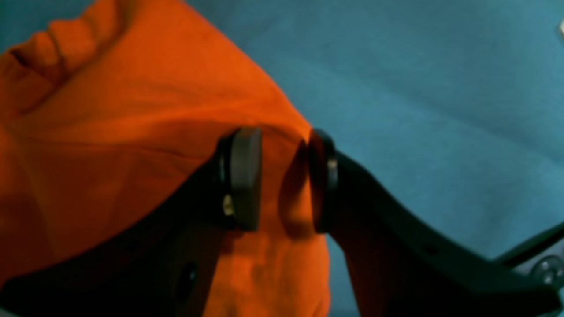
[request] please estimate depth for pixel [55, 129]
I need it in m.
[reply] 0.122 m
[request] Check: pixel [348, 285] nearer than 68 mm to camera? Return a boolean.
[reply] false
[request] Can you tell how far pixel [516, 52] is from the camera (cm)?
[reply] 13.9 cm
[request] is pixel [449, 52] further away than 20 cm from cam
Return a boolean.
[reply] false
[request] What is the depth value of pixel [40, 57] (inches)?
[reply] 4.9 in
